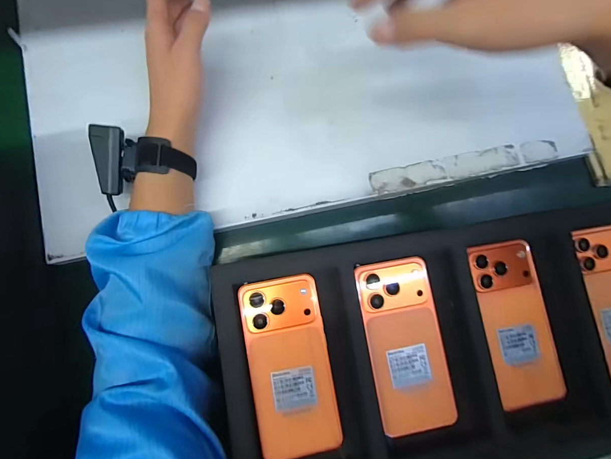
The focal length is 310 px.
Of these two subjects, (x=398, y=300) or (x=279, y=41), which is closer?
(x=398, y=300)

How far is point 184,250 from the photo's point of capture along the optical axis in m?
0.316

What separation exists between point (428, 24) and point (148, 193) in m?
0.275

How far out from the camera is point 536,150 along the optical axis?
415mm

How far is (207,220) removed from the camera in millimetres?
341

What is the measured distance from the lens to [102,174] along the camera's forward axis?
319 millimetres

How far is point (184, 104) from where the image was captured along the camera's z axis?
1.045 feet

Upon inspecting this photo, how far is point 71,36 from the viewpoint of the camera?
399mm

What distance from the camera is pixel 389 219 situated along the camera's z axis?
0.417 metres

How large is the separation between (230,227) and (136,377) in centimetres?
17.5

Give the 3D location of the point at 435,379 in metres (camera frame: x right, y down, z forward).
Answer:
(0.127, 0.147, 0.302)

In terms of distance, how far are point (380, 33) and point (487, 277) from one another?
0.251 m

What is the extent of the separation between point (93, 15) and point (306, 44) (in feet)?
0.911

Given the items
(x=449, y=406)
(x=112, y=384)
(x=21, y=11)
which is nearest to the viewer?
(x=112, y=384)

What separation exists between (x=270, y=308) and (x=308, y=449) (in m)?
0.133

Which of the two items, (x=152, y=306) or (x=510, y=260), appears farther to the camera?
(x=510, y=260)

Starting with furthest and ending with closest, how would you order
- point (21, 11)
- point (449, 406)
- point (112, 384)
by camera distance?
1. point (21, 11)
2. point (449, 406)
3. point (112, 384)

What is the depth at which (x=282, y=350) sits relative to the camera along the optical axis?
11.63 inches

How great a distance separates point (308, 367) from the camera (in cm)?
29.6

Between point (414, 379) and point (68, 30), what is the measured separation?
575 mm

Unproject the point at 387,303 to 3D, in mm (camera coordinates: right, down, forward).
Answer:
(82, 74, 309)

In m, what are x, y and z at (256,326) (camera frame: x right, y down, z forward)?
(-0.046, 0.093, 0.295)

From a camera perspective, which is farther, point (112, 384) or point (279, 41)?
point (279, 41)
